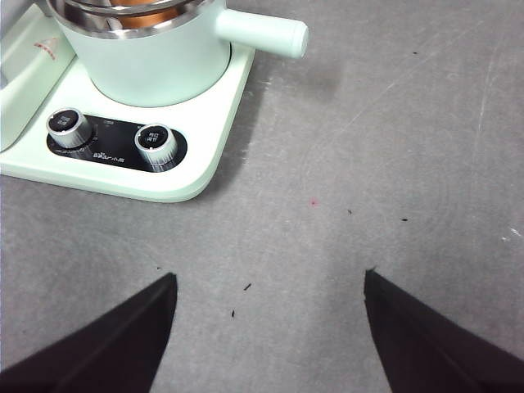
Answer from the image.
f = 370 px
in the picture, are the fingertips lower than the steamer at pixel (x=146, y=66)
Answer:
Yes.
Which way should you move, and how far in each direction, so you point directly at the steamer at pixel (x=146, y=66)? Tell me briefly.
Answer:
The move is 4.2 inches to the left and 2.4 inches up.
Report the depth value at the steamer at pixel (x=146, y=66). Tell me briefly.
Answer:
Approximately 12.8 inches.
